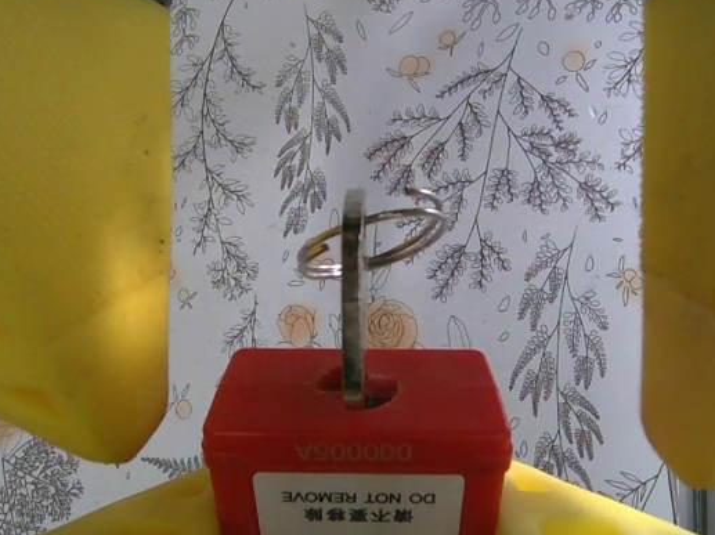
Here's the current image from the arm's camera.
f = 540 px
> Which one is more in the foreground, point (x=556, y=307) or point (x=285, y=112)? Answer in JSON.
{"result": "point (x=556, y=307)"}
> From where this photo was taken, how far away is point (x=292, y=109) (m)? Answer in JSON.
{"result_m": 0.254}
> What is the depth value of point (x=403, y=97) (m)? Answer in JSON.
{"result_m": 0.243}
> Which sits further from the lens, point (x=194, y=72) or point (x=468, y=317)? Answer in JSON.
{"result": "point (x=194, y=72)"}
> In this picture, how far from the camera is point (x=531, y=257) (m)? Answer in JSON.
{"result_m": 0.221}
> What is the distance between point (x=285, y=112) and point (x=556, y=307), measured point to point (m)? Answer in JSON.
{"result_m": 0.149}
